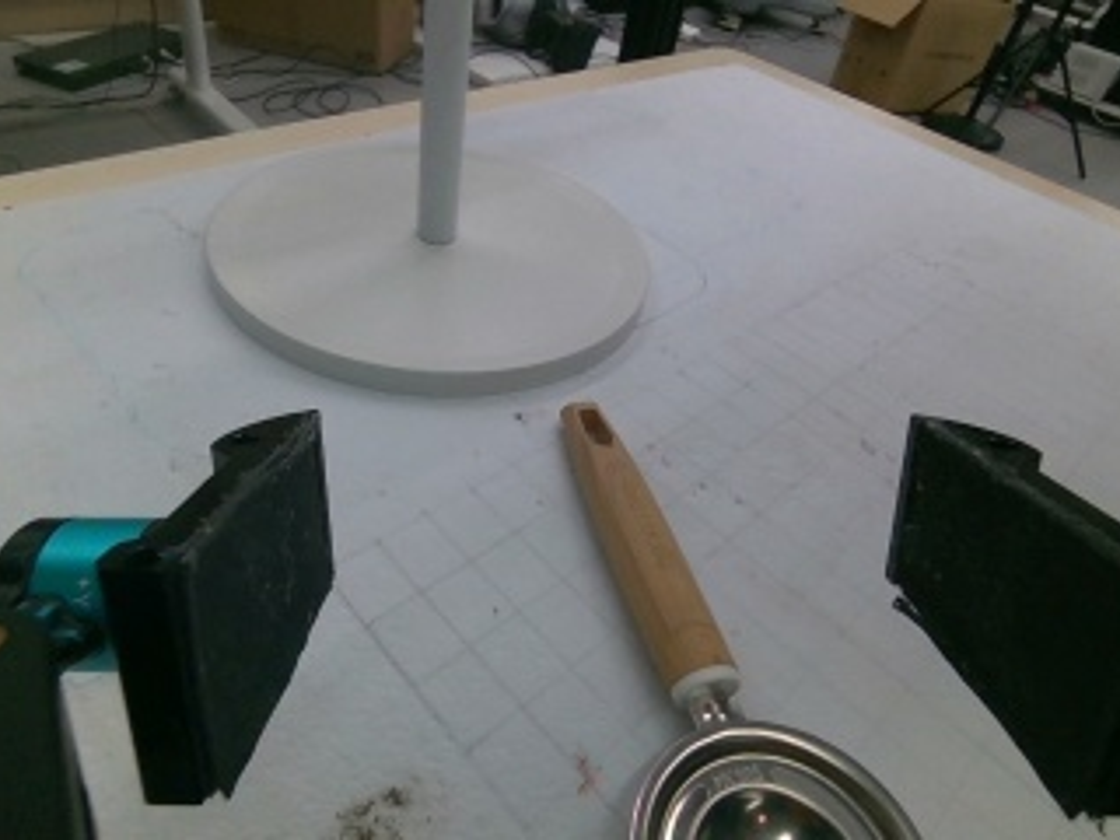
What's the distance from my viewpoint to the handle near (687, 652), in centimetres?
Approximately 21.0cm.
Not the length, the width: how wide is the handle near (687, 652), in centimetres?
Approximately 2.2cm.
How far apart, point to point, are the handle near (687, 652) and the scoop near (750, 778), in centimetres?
Approximately 3.5cm.
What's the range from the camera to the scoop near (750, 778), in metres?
Approximately 0.196m.
